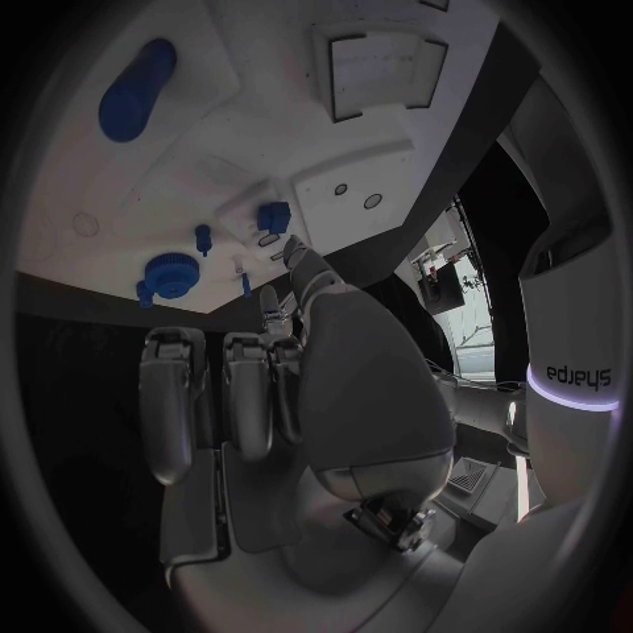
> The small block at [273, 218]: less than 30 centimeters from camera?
yes
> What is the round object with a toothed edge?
A gear
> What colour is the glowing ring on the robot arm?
The glowing ring is pale purple.
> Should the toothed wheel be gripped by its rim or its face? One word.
Rim
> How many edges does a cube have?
Twelve edges
